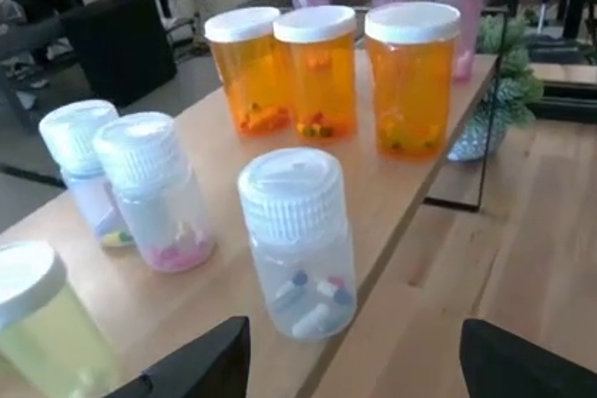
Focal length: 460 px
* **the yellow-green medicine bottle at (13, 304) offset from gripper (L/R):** 0.085 m to the left.
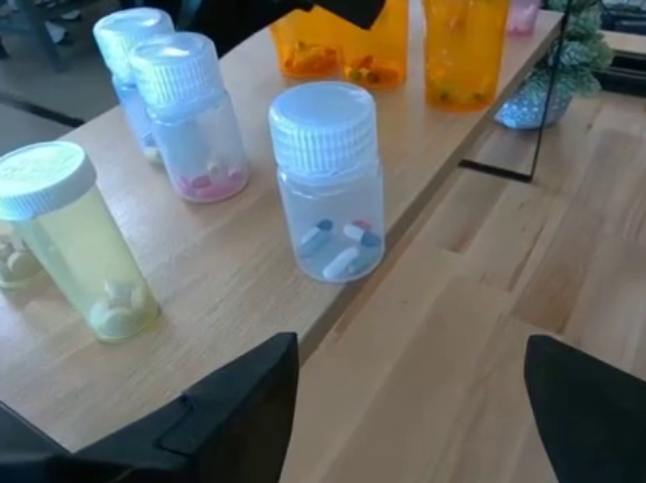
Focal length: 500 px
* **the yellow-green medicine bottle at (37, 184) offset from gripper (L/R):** 0.096 m to the left.
